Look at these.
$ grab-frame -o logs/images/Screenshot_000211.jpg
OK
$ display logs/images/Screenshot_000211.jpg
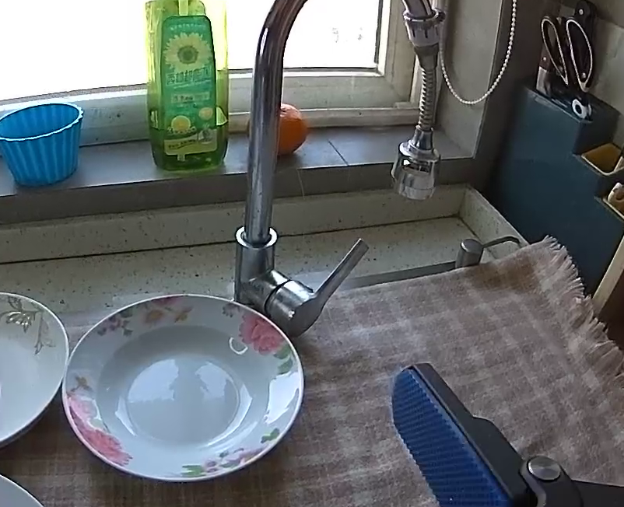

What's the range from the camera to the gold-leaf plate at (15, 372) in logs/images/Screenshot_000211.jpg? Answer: I'd say 13.4 in.
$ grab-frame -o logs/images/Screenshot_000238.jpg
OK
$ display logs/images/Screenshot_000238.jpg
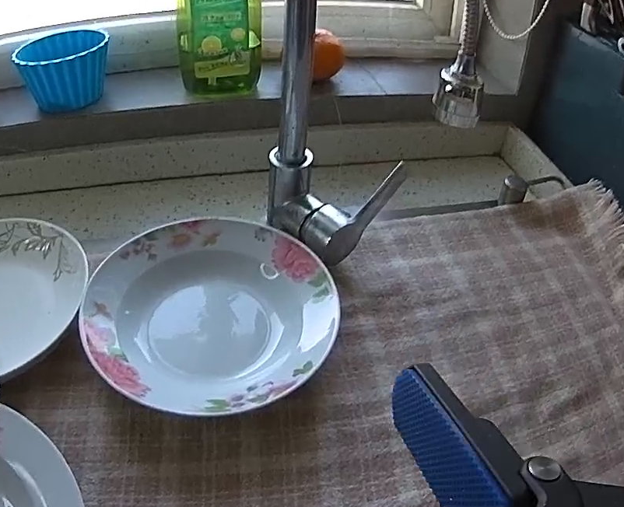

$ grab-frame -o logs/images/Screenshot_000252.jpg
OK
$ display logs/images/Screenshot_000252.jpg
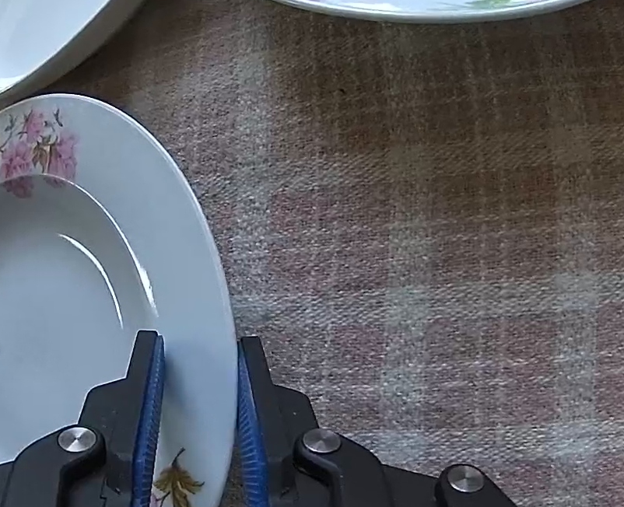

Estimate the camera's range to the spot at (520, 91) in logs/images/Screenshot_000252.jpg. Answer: Roughly 4.9 in from the viewpoint.
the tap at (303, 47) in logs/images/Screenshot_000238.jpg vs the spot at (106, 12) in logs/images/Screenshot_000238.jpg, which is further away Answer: The farther one is the spot at (106, 12) in logs/images/Screenshot_000238.jpg.
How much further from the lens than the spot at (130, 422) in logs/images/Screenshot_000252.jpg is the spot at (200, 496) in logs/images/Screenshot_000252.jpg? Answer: Around 1.1 in, I think.
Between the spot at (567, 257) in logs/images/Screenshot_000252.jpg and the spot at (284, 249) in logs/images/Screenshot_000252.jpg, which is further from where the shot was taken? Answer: The spot at (284, 249) in logs/images/Screenshot_000252.jpg is farther.
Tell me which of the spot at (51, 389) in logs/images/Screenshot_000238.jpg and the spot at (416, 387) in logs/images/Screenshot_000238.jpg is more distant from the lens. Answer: My answer is the spot at (51, 389) in logs/images/Screenshot_000238.jpg.
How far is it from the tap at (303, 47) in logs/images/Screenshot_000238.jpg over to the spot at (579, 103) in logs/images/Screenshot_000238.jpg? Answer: About 15.7 in.
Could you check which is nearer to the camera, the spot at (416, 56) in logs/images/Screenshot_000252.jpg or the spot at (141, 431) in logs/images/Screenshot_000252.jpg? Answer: The spot at (141, 431) in logs/images/Screenshot_000252.jpg, it seems.
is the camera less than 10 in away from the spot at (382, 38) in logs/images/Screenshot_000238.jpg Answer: No.
